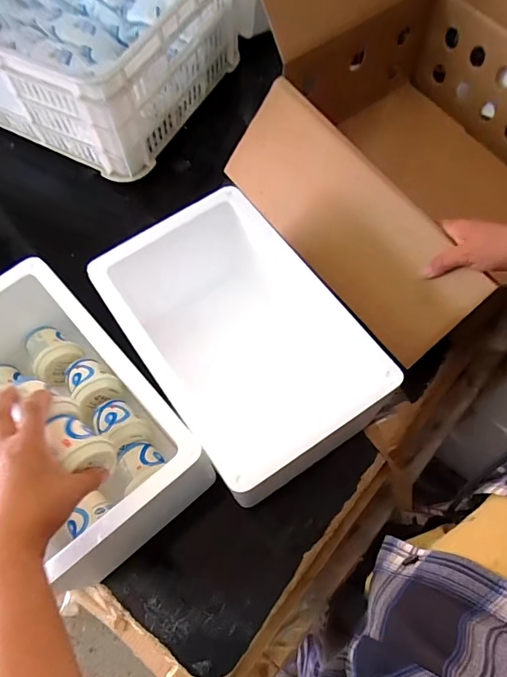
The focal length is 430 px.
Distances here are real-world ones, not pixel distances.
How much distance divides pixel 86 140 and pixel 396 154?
0.605 m

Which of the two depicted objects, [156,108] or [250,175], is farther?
[156,108]

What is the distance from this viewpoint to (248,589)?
0.506 metres

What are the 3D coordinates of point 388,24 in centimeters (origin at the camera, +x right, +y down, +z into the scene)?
(21.1, -47.3, 77.7)

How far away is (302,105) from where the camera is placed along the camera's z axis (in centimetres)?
67.4

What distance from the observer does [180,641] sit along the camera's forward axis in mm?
474

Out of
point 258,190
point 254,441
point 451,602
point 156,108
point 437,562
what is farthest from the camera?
point 156,108

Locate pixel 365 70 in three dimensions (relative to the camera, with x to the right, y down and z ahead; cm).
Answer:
(18.7, -43.1, 82.0)

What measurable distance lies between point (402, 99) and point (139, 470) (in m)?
0.794

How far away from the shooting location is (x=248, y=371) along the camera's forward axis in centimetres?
57.3

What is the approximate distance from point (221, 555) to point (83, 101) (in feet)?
2.228

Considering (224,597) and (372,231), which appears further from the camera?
(372,231)

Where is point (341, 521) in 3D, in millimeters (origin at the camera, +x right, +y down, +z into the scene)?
(117, 251, 544)

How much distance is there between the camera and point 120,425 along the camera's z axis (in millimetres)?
524

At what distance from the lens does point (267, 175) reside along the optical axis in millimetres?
708

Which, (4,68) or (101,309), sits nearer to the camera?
(101,309)

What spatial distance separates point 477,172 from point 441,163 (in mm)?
99

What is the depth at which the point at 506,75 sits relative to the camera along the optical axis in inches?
29.55

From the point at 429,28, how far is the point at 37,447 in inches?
34.00

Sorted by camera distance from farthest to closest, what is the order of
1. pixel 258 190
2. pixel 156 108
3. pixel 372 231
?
pixel 156 108
pixel 258 190
pixel 372 231

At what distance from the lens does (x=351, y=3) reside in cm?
94.6

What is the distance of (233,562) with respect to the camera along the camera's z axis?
524mm

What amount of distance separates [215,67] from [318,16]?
25.5cm
